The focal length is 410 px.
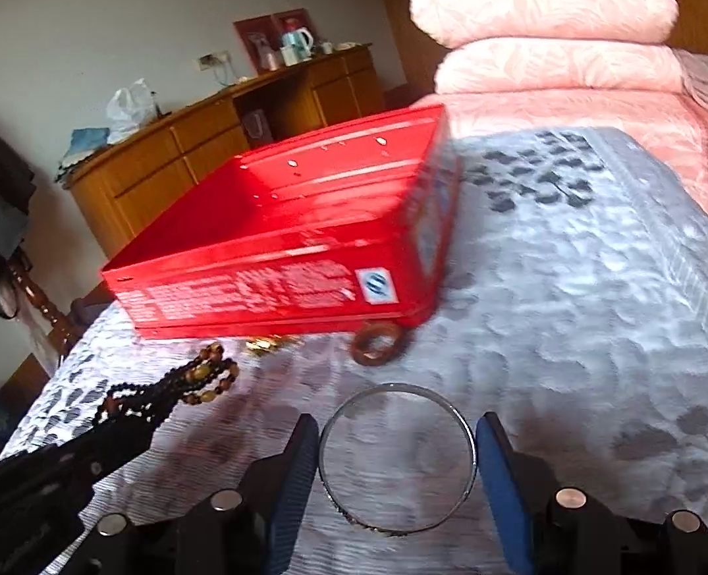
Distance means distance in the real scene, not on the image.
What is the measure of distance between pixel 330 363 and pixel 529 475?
0.451 feet

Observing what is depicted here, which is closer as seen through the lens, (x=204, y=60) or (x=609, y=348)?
(x=609, y=348)

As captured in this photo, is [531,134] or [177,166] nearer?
[531,134]

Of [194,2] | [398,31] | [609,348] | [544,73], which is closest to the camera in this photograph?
[609,348]

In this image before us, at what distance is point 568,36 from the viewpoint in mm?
697

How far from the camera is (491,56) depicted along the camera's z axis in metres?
0.813

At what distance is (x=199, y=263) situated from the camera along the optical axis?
0.727ft

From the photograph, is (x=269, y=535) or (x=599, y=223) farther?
(x=599, y=223)

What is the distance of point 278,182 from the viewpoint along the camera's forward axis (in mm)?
436

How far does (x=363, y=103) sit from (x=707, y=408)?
2869 millimetres

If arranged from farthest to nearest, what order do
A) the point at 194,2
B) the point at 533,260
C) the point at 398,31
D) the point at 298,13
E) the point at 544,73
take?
the point at 398,31 > the point at 298,13 > the point at 194,2 > the point at 544,73 > the point at 533,260

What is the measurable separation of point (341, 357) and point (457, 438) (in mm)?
80

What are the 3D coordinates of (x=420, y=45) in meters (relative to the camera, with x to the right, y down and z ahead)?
(0.597, -2.453, 3.510)

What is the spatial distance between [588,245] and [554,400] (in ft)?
0.388

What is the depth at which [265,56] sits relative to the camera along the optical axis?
244.1cm

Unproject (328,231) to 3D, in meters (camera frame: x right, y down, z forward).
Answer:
(-0.012, -0.026, 0.185)

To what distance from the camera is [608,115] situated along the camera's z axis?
1.997 feet

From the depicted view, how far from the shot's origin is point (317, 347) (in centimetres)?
22.0

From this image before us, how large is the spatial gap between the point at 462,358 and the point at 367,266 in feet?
0.202

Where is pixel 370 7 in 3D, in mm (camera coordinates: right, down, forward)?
(80, -2781, 3313)

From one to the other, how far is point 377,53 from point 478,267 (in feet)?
12.943

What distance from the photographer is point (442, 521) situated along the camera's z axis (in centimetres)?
11.9

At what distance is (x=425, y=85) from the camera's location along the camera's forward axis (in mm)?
3781
